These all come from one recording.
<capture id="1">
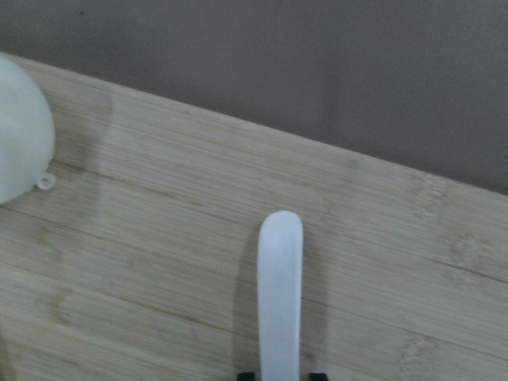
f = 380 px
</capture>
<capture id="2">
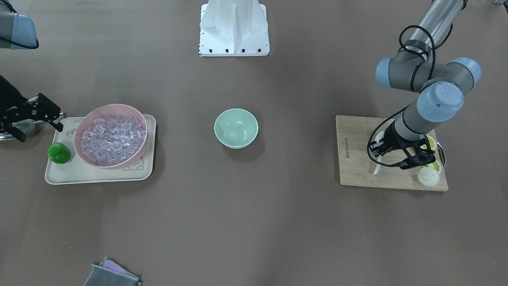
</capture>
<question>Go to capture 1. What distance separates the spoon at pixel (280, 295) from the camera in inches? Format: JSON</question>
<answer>{"value_in": 5.7}</answer>
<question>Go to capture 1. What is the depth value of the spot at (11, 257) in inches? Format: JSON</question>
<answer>{"value_in": 6.3}</answer>
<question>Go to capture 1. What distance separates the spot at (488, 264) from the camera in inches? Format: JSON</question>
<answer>{"value_in": 6.1}</answer>
